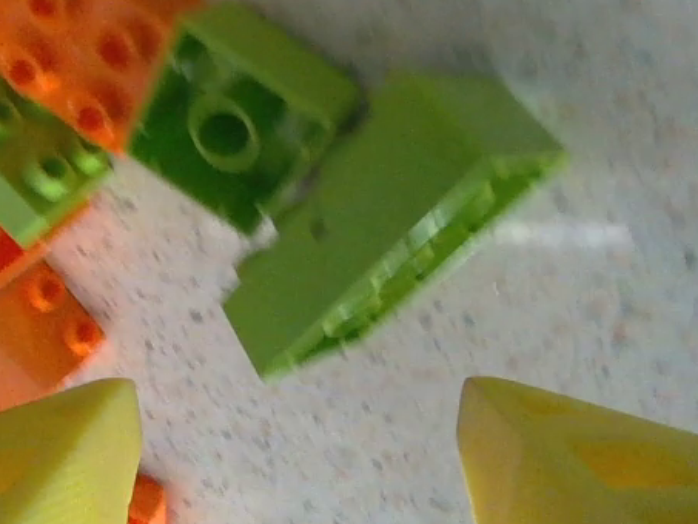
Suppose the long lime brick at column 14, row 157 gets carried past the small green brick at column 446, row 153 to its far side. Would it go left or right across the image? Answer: Right
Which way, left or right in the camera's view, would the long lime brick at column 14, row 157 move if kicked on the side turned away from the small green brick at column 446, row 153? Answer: Right
